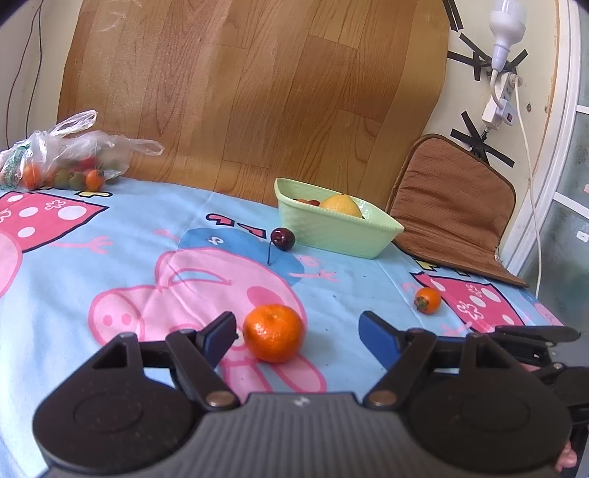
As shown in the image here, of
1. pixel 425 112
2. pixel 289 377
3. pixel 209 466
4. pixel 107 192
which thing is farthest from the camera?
pixel 425 112

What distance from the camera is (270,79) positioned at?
0.39 meters

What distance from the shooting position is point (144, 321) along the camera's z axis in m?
0.15

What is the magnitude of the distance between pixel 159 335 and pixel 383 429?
0.477ft

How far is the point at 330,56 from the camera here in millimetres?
372

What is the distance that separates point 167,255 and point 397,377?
21.8cm

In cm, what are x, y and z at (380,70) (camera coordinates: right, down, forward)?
(13.8, -31.9, 38.6)

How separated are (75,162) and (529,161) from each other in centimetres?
94.3

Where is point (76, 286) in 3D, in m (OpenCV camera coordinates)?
(-0.166, 0.024, 0.150)

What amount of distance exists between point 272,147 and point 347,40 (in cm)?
24.0

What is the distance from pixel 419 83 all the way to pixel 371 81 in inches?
3.72

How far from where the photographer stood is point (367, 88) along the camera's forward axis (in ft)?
1.32

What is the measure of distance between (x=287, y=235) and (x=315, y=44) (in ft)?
1.11

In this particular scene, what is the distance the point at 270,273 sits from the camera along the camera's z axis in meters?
0.25

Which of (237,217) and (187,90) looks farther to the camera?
(187,90)

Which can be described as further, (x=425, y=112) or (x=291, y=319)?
(x=425, y=112)

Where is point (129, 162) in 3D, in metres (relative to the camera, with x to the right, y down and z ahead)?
(-0.272, -0.143, 0.353)

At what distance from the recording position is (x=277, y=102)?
16.21 inches

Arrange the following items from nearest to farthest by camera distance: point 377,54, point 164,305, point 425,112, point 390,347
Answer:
point 390,347 → point 164,305 → point 377,54 → point 425,112

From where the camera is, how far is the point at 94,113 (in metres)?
0.29

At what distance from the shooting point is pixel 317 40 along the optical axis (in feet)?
1.17

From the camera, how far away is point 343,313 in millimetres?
227
